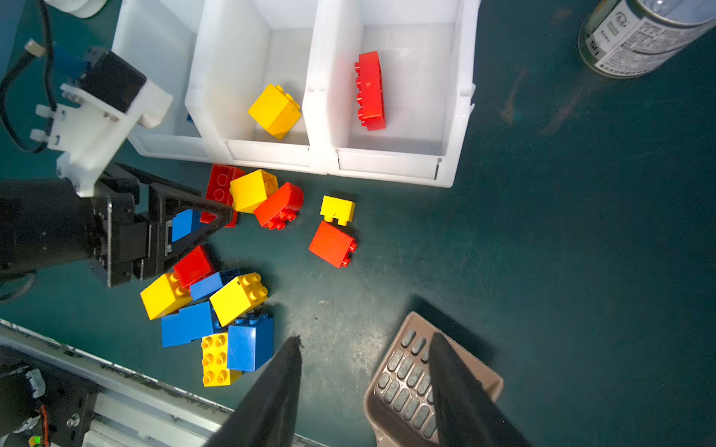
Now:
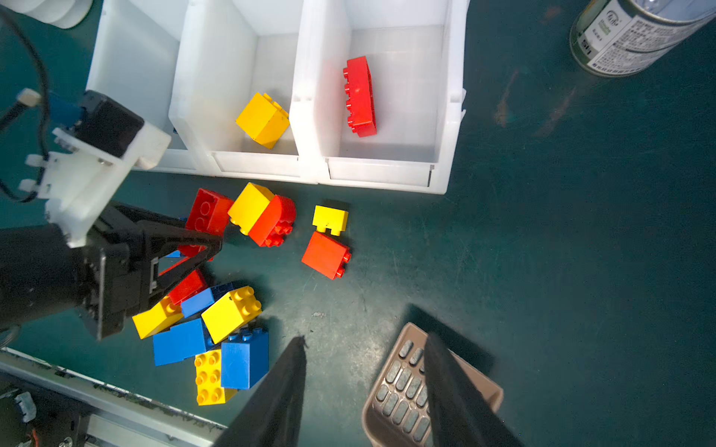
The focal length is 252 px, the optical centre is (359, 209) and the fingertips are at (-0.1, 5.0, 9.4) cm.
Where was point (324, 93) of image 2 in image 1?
[336, 86]
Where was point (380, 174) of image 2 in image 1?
[389, 166]
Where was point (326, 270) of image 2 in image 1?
[332, 259]
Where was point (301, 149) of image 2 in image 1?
[312, 139]
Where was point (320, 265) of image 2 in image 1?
[326, 254]
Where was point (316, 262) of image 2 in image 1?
[322, 251]
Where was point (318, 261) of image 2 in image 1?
[324, 250]
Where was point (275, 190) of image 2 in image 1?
[285, 179]
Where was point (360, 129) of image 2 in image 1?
[369, 122]
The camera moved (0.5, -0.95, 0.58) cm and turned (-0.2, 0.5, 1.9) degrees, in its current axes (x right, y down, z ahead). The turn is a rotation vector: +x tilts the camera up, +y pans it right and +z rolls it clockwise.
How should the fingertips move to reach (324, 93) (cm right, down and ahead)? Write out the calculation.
Same point in image 1: (336, 86)
Lens distortion: small
Corrected for the turn = (336, 86) rotated by (0.2, -0.5, -1.9) degrees = (330, 86)
Disparity in y = 86 - 93 = -7 px, too small to triangulate
Depth ≈ 21.8 cm
Right of the camera ≈ -3.0 cm
Down from the camera ≈ -9.4 cm
From the fingertips = (right, down, depth) - fingertips = (-3.0, -9.4, 21.8) - (-0.1, 5.0, 9.4) = (-2.9, -14.4, 12.4) cm
Between the fingers? no
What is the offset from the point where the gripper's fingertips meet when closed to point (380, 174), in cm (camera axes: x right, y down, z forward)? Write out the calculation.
Same point in image 1: (389, 166)
Lens distortion: small, but non-square pixels can throw off triangulation
Depth ≈ 23.3 cm
Right of the camera ≈ 2.0 cm
Down from the camera ≈ -3.0 cm
From the fingertips = (right, down, depth) - fingertips = (2.0, -3.0, 23.3) - (-0.1, 5.0, 9.4) = (2.1, -8.0, 13.9) cm
Between the fingers? no
